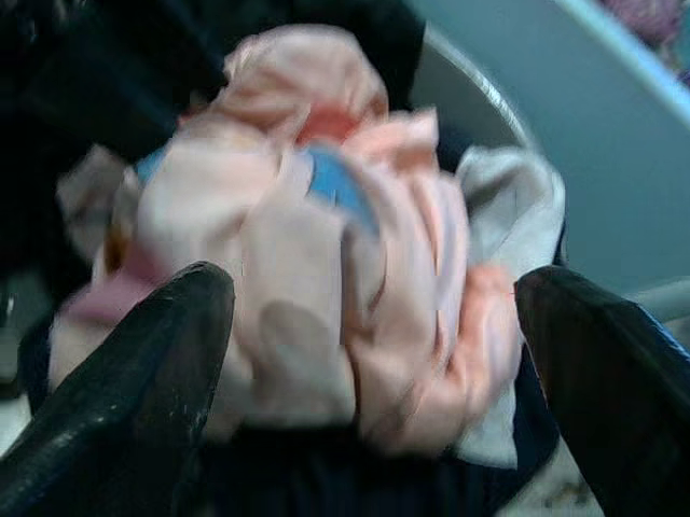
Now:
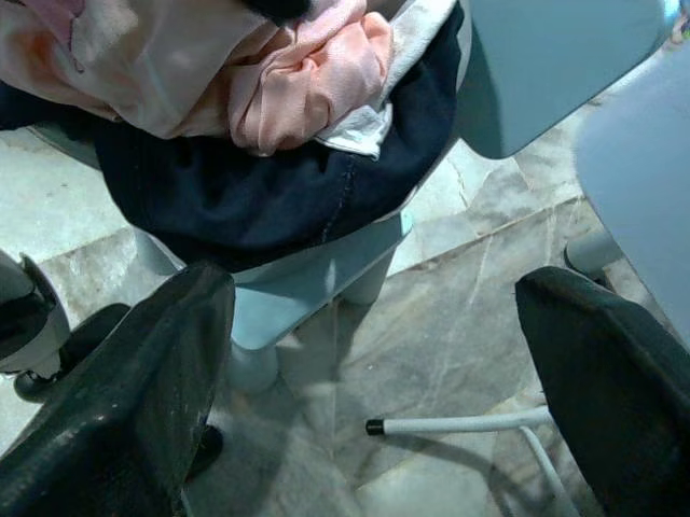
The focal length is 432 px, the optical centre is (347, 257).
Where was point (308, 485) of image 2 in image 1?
out of view
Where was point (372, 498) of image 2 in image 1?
out of view
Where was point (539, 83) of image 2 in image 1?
[610, 257]
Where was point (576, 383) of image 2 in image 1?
on the gripper
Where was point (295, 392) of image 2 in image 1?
hidden
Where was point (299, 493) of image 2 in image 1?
out of view
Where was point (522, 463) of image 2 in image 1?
out of view
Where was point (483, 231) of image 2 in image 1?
hidden
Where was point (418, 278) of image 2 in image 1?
hidden
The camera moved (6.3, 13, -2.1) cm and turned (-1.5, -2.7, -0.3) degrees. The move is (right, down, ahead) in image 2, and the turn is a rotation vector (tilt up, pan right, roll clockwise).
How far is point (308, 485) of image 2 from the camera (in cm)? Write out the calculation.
Match in image 1: out of view, so can't triangulate
Estimated depth ~ 69.6 cm
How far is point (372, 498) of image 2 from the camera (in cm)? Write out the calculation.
Match in image 1: out of view, so can't triangulate
Estimated depth ~ 71.2 cm
